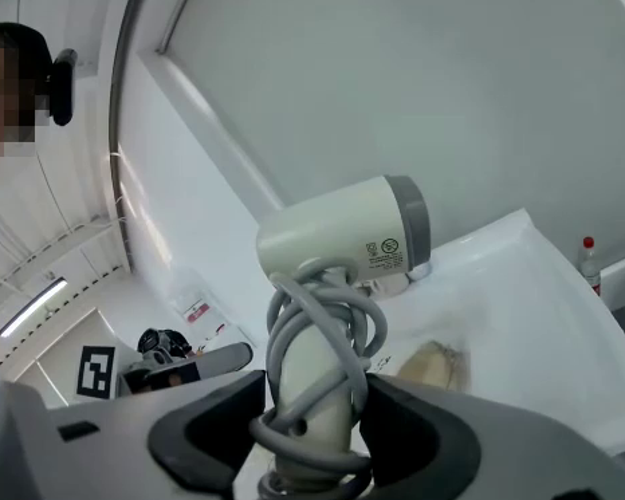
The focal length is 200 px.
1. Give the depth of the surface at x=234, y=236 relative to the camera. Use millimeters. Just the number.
964
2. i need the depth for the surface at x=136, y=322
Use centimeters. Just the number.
291.6
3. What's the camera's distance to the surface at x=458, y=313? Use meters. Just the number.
0.361
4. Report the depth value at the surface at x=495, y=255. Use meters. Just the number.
0.399
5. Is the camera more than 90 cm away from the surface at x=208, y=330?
yes
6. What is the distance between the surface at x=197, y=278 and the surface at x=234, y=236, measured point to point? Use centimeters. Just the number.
81.4
